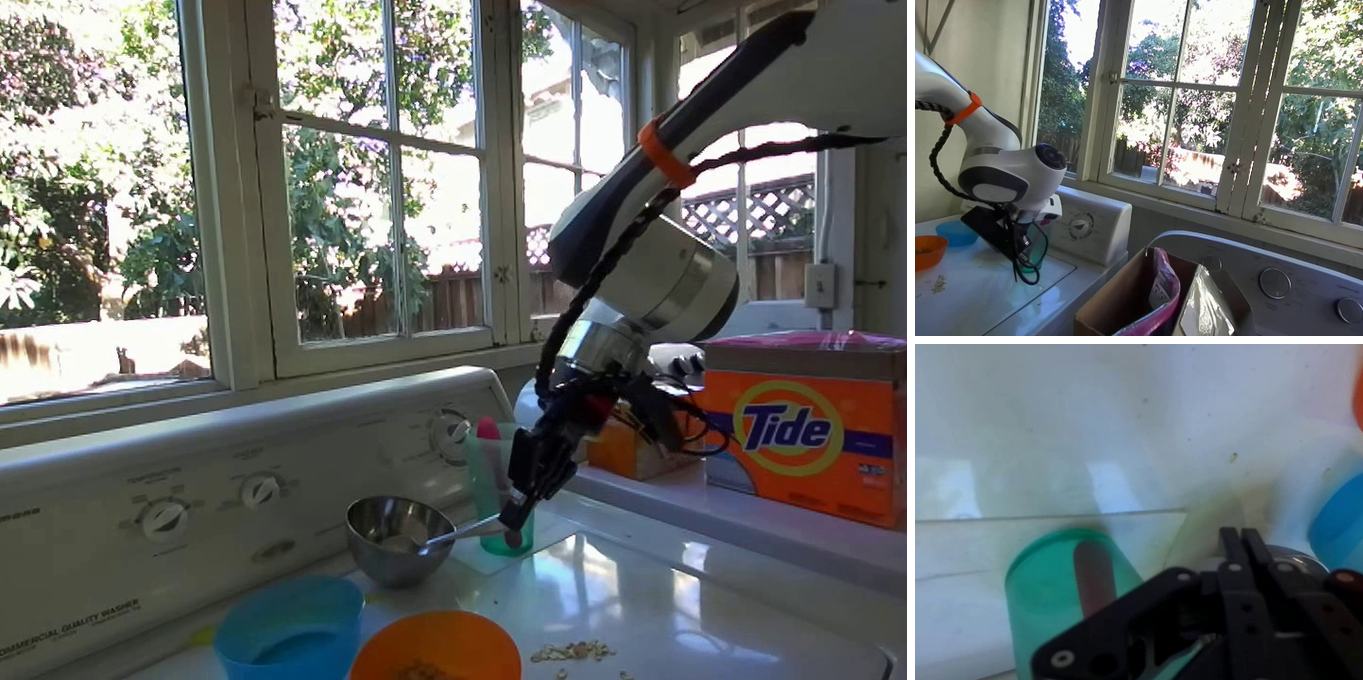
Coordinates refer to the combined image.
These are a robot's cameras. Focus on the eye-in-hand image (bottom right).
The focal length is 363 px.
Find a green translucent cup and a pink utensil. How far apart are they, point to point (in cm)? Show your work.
Green translucent cup: at (1039, 603), depth ≈ 16.6 cm
Pink utensil: at (1094, 576), depth ≈ 17.6 cm
Offset in the image plane ≈ 2.5 cm
Depth offset = 17.6 - 16.6 = 1.0 cm
Distance = sqrt(offset in the image plane^2 + depth offset^2) = sqrt(2.5^2 + 1.0^2) = 2.7 cm
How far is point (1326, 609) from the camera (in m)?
0.097
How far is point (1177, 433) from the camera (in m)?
0.192
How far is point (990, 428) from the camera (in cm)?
14.4
